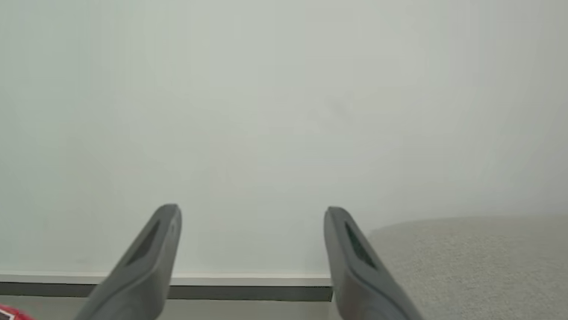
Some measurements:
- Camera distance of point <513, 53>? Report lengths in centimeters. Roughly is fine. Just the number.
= 65
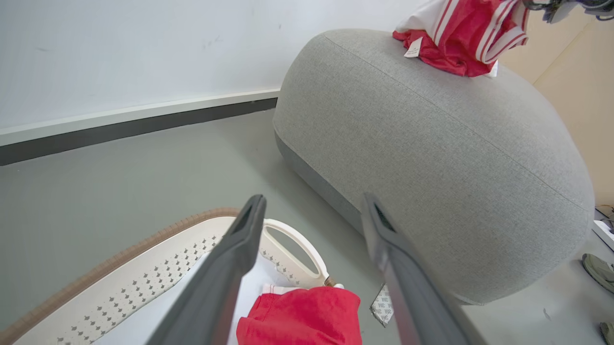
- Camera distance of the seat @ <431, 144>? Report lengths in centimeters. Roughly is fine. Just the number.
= 34
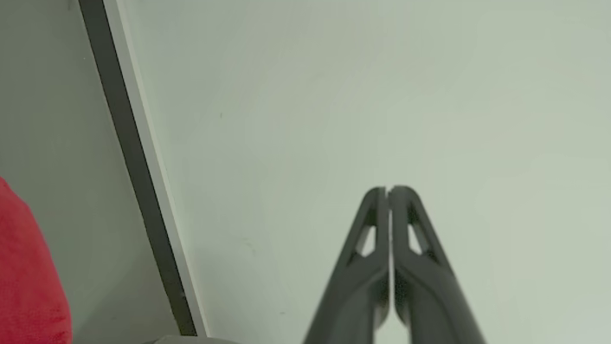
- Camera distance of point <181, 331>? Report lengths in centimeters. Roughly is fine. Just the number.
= 107
